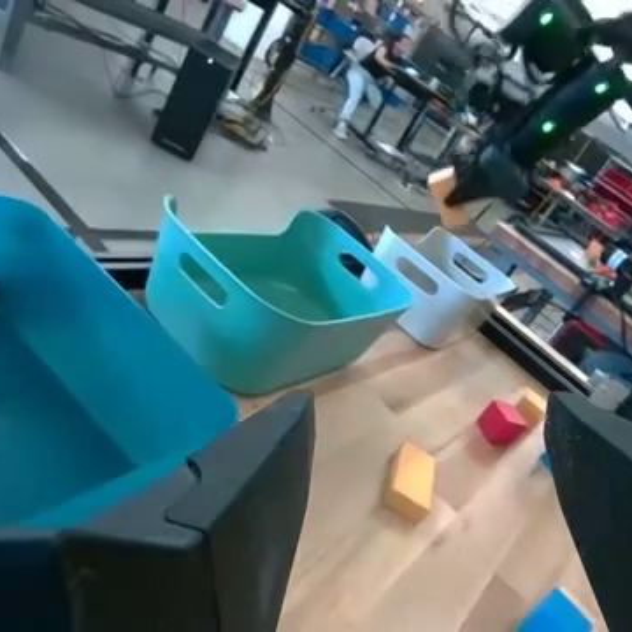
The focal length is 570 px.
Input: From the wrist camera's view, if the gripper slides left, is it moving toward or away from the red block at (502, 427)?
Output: away from
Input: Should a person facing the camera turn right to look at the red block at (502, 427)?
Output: no
